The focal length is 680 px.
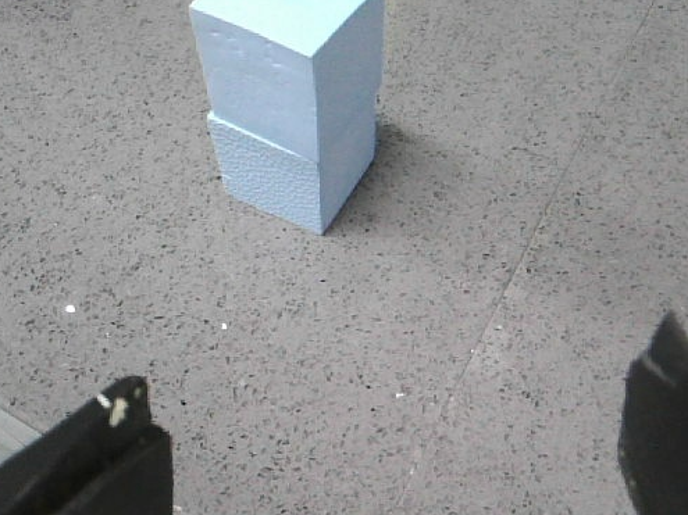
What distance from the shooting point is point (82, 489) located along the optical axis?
0.300 ft

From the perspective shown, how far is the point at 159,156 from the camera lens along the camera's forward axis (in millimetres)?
387

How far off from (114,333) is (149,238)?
0.055 meters

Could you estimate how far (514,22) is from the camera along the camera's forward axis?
1.480 feet

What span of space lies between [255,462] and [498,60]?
28.7 centimetres

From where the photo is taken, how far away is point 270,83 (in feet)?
0.925

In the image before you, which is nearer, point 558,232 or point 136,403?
point 136,403

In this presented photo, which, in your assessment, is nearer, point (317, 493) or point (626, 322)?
point (317, 493)

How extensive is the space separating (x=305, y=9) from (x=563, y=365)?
195mm

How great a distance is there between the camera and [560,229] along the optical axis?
1.172ft

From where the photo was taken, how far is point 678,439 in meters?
0.095

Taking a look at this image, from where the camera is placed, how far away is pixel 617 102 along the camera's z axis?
0.410 metres

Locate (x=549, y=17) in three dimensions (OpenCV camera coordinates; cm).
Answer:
(13.9, -16.3, 45.4)

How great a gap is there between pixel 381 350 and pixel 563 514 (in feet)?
0.336

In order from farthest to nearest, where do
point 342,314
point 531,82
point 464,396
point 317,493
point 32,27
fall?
1. point 32,27
2. point 531,82
3. point 342,314
4. point 464,396
5. point 317,493

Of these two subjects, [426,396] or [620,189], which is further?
[620,189]

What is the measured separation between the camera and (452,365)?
31.6cm

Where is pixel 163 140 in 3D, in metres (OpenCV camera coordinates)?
(-0.103, -0.067, 0.394)

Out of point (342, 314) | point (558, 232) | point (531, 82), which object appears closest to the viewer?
point (342, 314)

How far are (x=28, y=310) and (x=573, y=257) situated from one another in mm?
268

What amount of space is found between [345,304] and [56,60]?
249 mm

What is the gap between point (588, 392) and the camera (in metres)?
0.308

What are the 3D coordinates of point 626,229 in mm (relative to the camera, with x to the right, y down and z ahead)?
(149, -15, 357)
